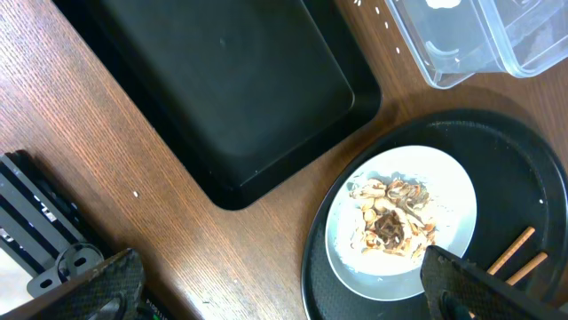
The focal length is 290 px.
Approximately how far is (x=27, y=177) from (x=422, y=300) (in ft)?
1.504

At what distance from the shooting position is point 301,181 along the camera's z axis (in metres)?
0.317

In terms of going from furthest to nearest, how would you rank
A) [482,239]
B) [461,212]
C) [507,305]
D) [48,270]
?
[482,239] > [461,212] > [48,270] > [507,305]

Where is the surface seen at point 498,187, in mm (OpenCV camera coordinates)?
(270, 33, 362)

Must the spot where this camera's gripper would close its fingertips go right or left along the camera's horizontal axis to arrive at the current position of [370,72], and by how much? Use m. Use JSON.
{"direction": "right", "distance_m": 0.081}

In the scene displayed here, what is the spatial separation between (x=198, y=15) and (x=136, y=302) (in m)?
0.251

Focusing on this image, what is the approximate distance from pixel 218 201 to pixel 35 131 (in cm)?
17.7

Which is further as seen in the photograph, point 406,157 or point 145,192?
point 406,157

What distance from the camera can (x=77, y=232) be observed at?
264 mm

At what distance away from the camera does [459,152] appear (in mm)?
341

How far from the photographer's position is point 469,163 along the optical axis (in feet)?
1.139

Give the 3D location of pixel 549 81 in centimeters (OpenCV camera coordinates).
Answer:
(32.4, -9.7, 35.0)

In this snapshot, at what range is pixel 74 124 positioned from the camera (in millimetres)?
264

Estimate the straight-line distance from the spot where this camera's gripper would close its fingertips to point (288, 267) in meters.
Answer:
0.255

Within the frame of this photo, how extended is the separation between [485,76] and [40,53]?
455 millimetres

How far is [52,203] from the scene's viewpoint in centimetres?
25.8

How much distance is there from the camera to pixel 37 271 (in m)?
0.260

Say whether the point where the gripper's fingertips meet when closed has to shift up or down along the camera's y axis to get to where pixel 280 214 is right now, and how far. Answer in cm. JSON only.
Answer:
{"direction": "down", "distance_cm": 2.6}

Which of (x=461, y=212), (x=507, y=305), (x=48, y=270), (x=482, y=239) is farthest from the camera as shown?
(x=482, y=239)

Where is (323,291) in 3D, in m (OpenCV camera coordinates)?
(0.046, 0.155, 0.342)

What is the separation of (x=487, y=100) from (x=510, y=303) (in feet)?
1.166

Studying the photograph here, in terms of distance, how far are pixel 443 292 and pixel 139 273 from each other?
95mm

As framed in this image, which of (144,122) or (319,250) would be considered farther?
(319,250)

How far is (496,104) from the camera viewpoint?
0.343 metres

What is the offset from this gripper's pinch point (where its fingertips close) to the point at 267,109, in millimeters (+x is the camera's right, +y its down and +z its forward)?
(-17, -85, 198)

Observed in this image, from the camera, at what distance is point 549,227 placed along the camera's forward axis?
0.382 m
